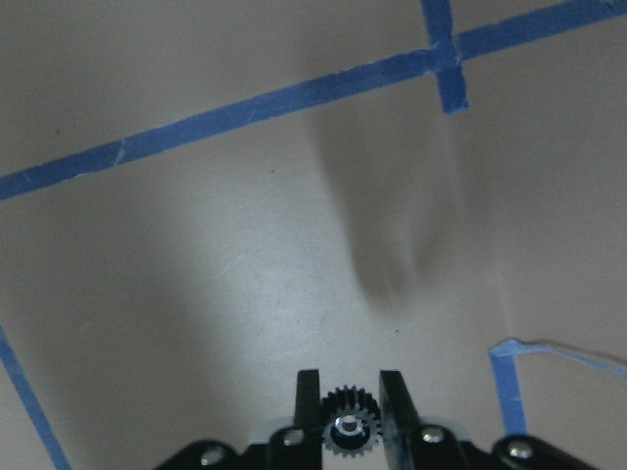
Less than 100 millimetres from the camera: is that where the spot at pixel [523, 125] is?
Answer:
No.
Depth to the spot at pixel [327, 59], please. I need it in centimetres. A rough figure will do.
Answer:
Around 18 centimetres.
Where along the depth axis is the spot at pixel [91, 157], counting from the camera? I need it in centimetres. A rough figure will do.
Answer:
Around 20 centimetres.
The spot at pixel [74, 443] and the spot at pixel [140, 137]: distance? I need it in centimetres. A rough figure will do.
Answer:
Around 17 centimetres.
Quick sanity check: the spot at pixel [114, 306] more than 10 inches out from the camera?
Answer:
No.
